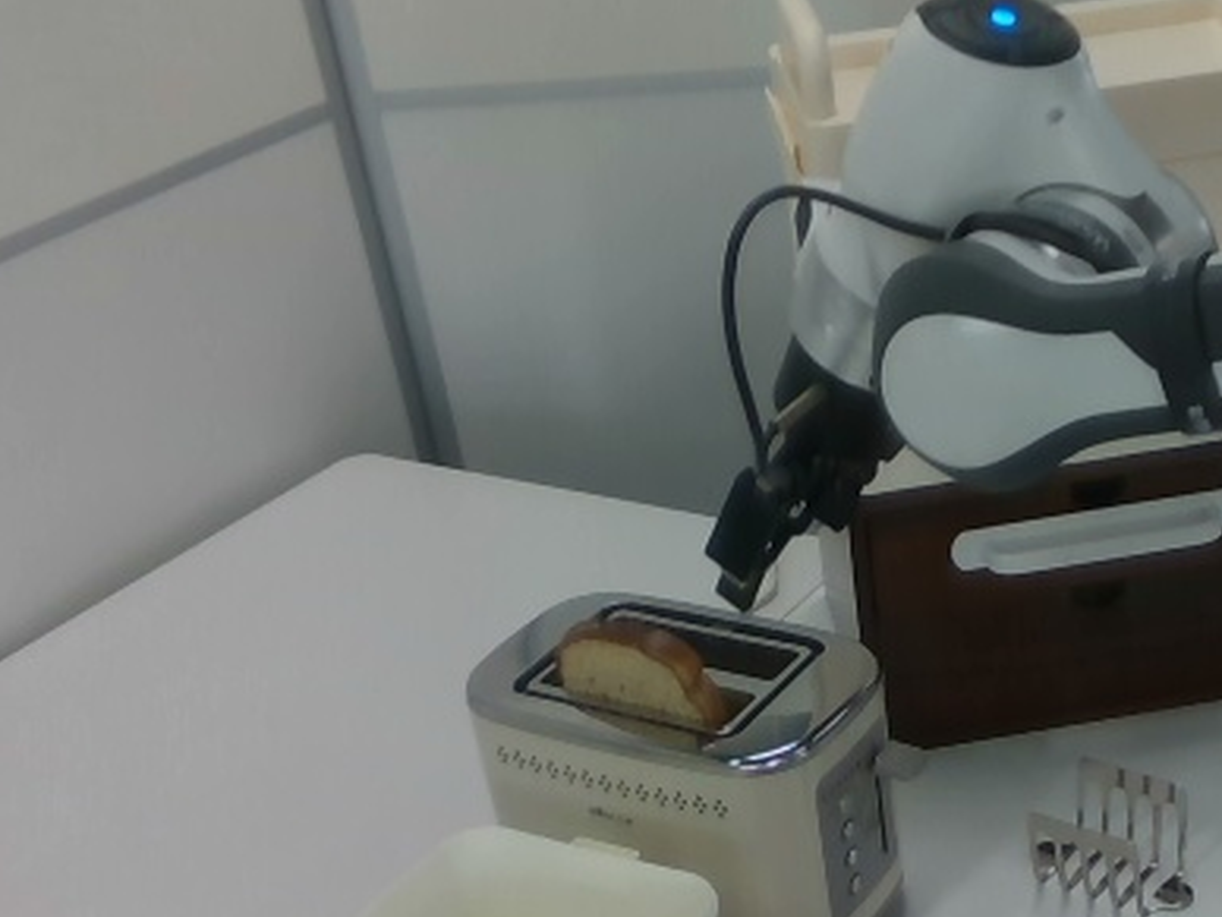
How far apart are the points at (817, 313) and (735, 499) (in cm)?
10.9
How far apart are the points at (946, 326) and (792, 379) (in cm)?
20.3
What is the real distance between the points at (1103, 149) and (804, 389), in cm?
20.1
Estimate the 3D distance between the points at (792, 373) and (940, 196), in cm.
14.7
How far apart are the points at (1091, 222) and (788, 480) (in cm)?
23.3
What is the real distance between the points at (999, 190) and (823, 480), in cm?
20.9
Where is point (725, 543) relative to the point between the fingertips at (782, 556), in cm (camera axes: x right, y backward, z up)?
-2.4, 8.3, 0.1
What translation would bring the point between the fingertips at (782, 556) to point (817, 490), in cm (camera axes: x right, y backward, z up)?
2.3, 7.9, 2.8
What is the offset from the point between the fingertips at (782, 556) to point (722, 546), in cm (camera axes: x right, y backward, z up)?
-2.6, 8.5, -0.1
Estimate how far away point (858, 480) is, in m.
1.068
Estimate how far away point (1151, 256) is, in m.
0.803
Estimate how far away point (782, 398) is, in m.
0.958
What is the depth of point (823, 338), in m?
0.905
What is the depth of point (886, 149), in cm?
82.8
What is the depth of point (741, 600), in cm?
102.5
